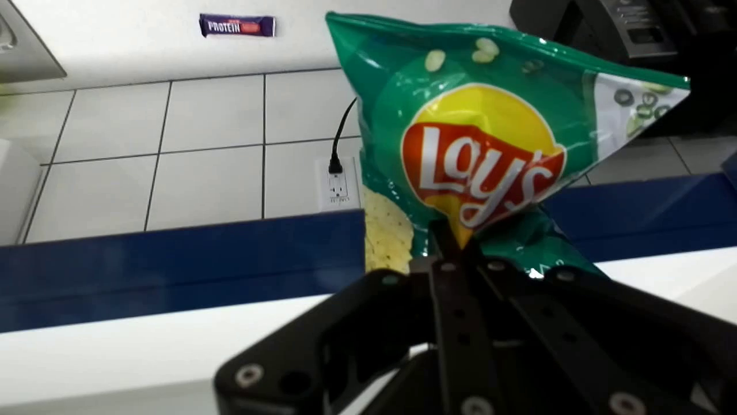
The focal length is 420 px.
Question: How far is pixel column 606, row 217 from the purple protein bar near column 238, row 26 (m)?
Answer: 0.757

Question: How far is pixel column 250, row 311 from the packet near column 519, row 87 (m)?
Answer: 0.269

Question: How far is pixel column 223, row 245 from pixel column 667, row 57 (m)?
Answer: 0.581

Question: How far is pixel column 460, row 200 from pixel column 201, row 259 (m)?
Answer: 0.254

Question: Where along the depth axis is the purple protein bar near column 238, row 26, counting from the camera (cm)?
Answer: 83.3

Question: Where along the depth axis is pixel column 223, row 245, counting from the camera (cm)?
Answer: 34.0

